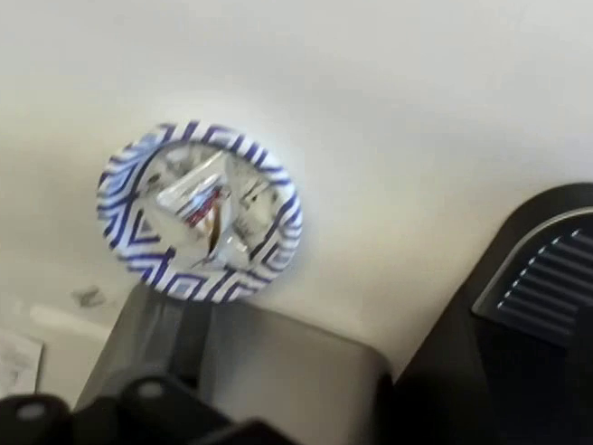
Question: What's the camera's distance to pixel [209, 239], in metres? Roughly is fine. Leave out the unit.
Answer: 0.49

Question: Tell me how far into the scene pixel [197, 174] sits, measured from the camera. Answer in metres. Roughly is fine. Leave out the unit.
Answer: 0.47

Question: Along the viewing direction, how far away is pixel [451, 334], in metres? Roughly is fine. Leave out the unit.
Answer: 0.51

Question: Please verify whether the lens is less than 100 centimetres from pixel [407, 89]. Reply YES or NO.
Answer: YES

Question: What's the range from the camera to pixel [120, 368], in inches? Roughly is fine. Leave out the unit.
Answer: 19

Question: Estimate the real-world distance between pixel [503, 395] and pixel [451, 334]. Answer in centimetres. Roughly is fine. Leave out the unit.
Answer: 9

